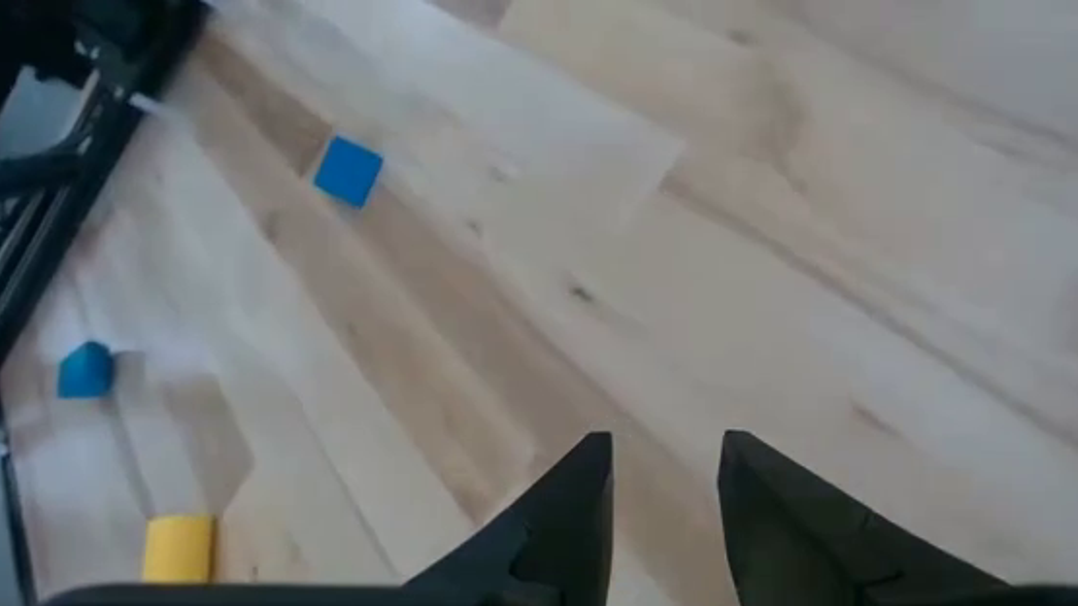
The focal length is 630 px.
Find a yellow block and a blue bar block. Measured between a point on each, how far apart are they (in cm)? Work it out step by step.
Yellow block: at (175, 554), depth: about 33.3 cm
Blue bar block: at (88, 366), depth: about 45.8 cm
Offset across the image: about 18.0 cm
Depth offset = 45.8 - 33.3 = 12.5 cm
Total distance = sqrt(offset across the image^2 + depth offset^2) = sqrt(18.0^2 + 12.5^2) = 21.9 cm
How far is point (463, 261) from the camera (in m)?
0.300
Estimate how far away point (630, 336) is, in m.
0.241
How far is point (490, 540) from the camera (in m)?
0.068
